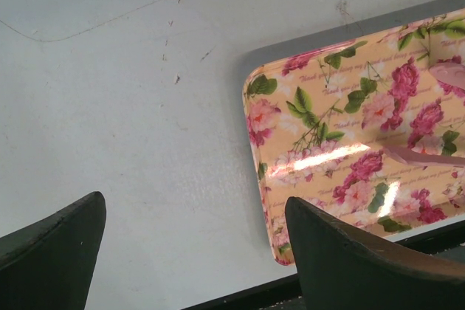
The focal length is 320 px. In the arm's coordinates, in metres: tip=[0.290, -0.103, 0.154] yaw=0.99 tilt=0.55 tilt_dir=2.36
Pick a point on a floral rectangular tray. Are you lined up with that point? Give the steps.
Floral rectangular tray: at (344, 100)
Spot straight below the gripper: (174, 130)
Error right in the picture ≈ 0.158 m
Error up in the picture ≈ 0.026 m
Picture right, in the arm's axes = (cos(yaw), sin(yaw)) = (cos(0.99), sin(0.99)) = (0.549, 0.836)
Picture up, in the arm's axes = (-sin(yaw), cos(yaw)) = (-0.836, 0.549)
Move = error right * picture right + error up * picture up = 0.158 * (0.549, 0.836) + 0.026 * (-0.836, 0.549) = (0.065, 0.146) m
Goal = tip + move = (0.290, -0.103) + (0.065, 0.146) = (0.355, 0.043) m
Length of the move = sqrt(0.065^2 + 0.146^2) = 0.160 m
Lined up (within 0.02 m)? 0.160 >= 0.02, so no
